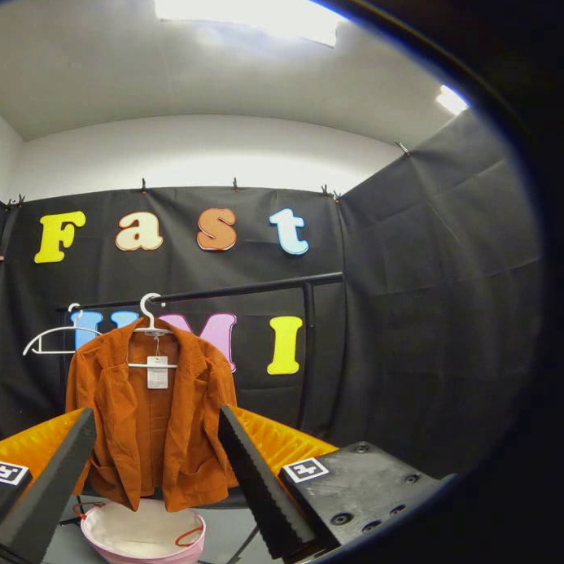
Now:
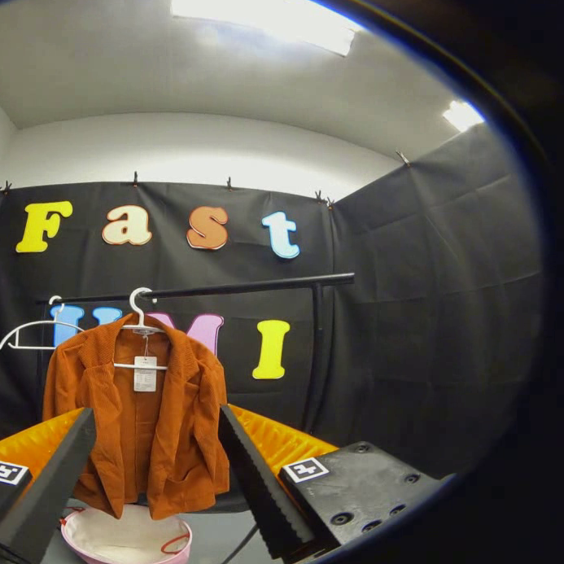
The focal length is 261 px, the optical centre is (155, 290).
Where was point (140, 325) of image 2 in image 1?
[151, 327]
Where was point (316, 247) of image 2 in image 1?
[325, 242]
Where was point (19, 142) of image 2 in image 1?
[27, 154]
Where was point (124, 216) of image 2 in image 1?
[135, 222]
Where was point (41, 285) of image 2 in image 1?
[60, 293]
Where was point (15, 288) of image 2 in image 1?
[35, 297]
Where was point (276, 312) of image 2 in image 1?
[288, 308]
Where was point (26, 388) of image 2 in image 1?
[50, 389]
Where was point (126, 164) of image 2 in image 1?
[134, 170]
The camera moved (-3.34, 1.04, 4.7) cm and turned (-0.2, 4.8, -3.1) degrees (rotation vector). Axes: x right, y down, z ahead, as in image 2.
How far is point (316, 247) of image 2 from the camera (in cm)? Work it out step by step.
In image 1: (325, 242)
Lens distortion: too large to triangulate
Depth by eye: about 114.5 cm
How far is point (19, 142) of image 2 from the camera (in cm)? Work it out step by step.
In image 1: (27, 154)
Lens distortion: too large to triangulate
Depth by eye: about 177.1 cm
